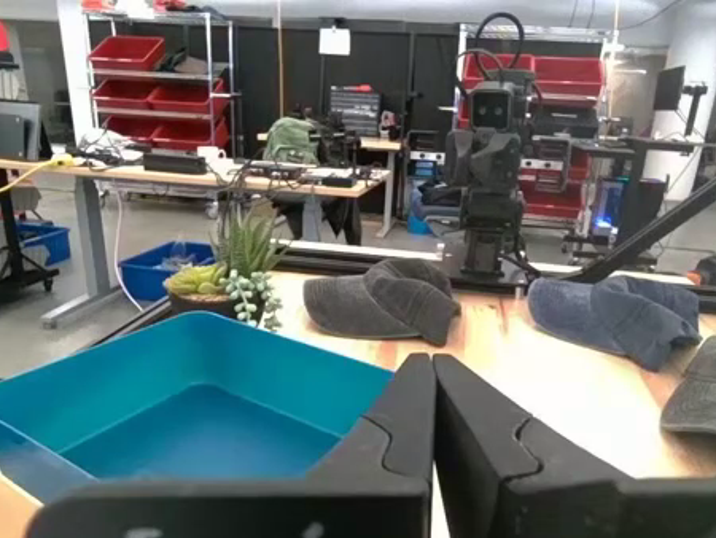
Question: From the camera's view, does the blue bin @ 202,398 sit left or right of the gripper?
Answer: Left.

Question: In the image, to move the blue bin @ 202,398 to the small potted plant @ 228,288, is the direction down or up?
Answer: Up.

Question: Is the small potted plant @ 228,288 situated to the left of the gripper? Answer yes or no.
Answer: Yes.

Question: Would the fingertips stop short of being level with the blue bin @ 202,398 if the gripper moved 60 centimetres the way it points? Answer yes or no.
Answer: No.

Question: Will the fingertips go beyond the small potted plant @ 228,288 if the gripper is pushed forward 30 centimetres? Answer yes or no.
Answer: No.

